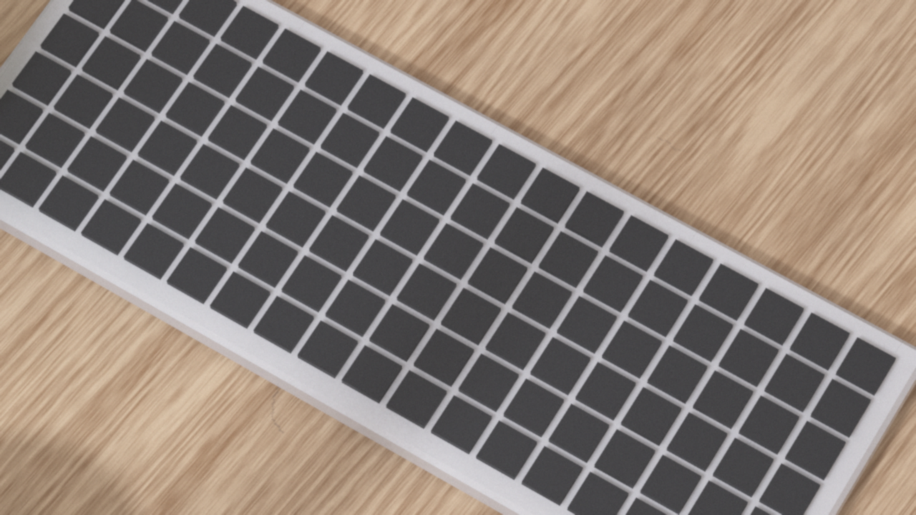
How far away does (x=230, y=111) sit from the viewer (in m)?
1.218

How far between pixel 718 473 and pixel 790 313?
6.8 centimetres

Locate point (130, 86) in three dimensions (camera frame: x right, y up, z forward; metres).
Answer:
(-0.124, 0.065, 1.223)

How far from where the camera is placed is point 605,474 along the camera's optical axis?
116.1cm

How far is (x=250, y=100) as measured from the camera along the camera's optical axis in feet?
4.003

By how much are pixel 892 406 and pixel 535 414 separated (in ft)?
0.424

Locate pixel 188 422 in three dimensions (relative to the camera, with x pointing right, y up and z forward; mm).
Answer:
(-99, -60, 1186)

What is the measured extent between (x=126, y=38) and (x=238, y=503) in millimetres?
188

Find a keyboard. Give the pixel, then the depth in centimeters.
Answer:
[430,270], 119.1 centimeters

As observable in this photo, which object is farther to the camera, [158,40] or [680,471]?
[158,40]

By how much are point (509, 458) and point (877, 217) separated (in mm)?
173

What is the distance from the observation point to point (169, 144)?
3.980ft

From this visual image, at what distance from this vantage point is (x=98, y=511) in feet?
3.846

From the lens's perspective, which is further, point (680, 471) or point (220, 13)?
point (220, 13)

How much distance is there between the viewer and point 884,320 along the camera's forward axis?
1.199 metres

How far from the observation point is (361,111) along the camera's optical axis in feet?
3.995

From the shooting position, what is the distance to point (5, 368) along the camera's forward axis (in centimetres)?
119.5
